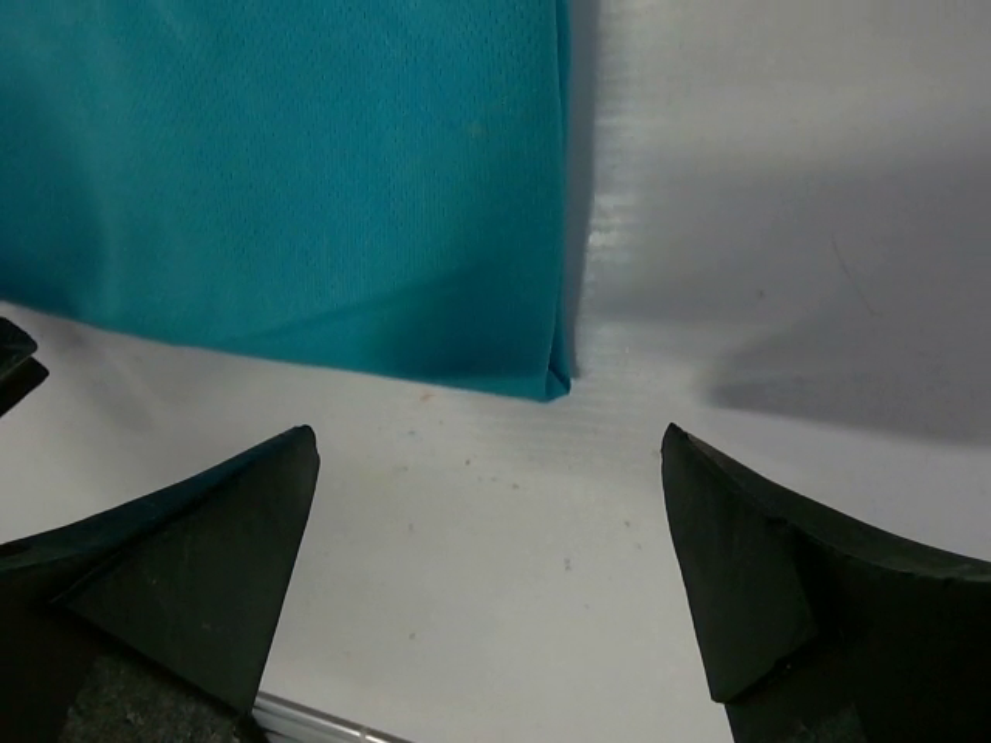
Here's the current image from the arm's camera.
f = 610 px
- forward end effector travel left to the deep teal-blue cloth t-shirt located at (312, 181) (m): 0.060
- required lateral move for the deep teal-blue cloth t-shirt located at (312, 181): left
